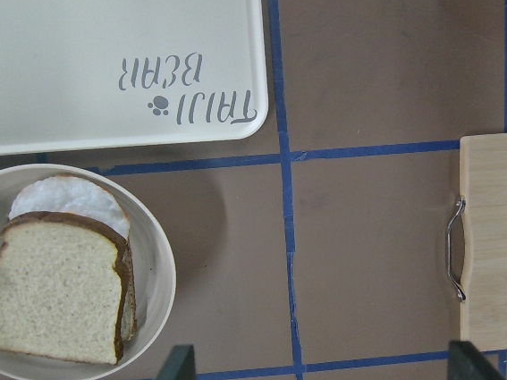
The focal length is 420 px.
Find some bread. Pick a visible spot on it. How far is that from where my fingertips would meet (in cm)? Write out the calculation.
Where the fingertips would meet: pixel (318, 351), depth: about 16.0 cm
Bread: pixel (64, 262), depth: about 35.4 cm
Ahead = object depth - fingertip depth = 35.4 - 16.0 = 19.4 cm
Right of the fingertips: about -20.2 cm
Down from the fingertips: about -0.6 cm
Total distance = sqrt(ahead^2 + right^2 + down^2) = sqrt(19.4^2 + (-20.2)^2 + (-0.6)^2) = 28.0 cm
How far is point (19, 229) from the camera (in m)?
0.344
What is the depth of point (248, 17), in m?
0.403
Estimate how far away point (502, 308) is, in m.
0.454
